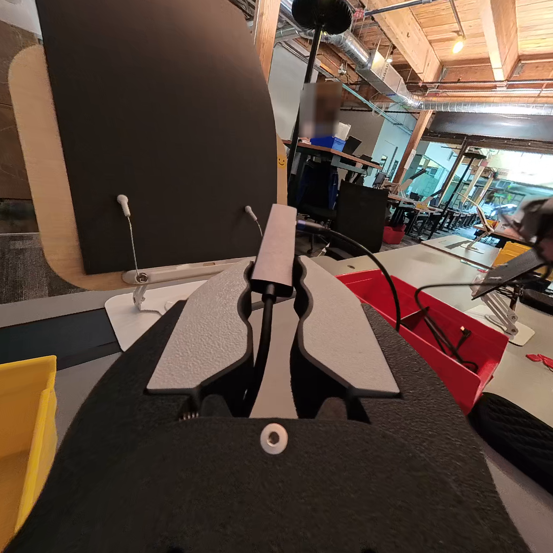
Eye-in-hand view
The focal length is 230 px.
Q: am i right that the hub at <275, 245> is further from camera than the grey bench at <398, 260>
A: no
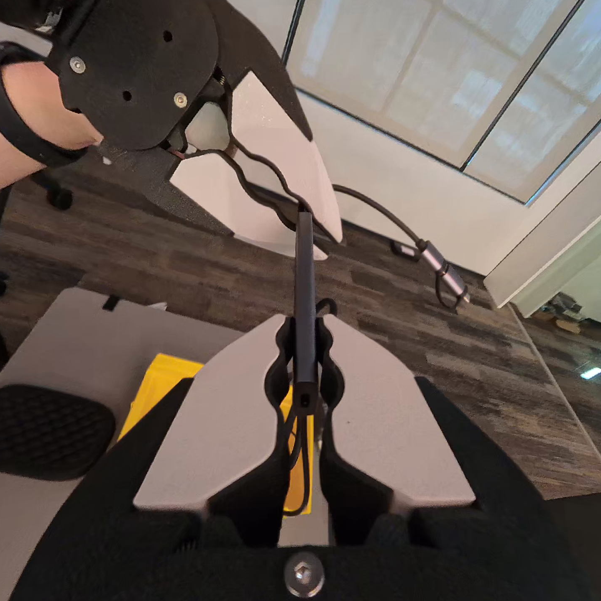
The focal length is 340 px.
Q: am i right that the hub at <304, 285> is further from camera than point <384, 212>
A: no
